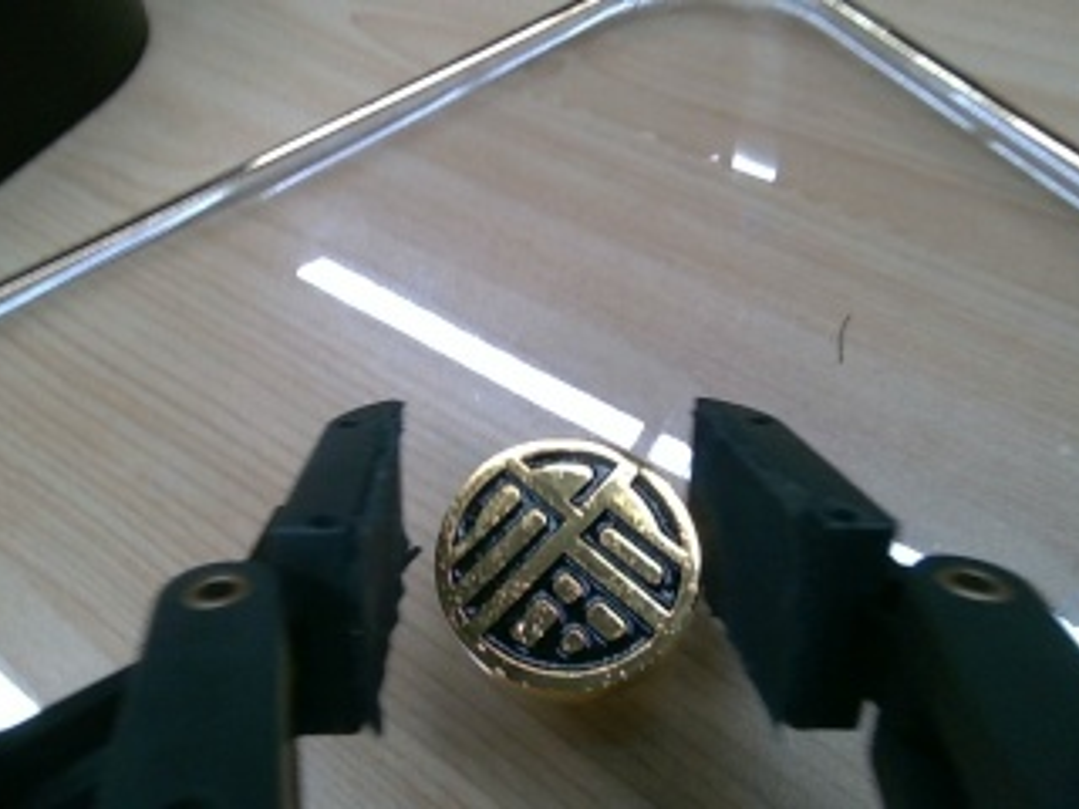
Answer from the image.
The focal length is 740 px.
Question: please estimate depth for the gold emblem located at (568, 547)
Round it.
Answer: The depth of the gold emblem located at (568, 547) is 9 centimetres.

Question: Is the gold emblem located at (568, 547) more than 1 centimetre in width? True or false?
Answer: True

